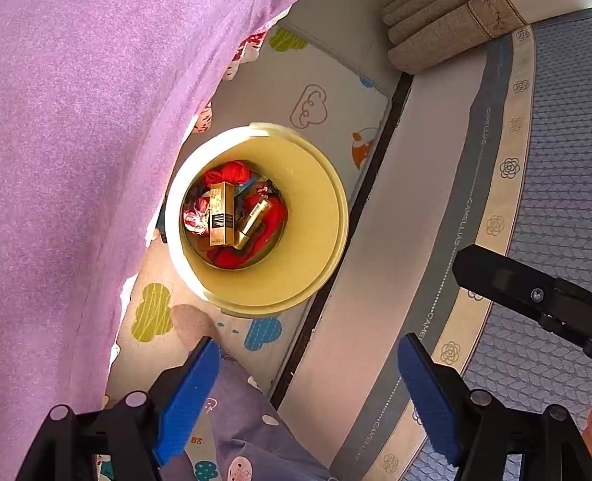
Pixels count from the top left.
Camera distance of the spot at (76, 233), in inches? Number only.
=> 5.9
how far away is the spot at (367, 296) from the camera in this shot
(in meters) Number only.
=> 0.578
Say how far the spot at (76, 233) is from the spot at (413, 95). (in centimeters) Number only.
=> 84.9
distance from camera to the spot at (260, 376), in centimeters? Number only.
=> 72.2
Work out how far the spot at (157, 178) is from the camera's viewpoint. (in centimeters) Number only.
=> 27.4
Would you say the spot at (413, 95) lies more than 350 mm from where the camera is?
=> Yes
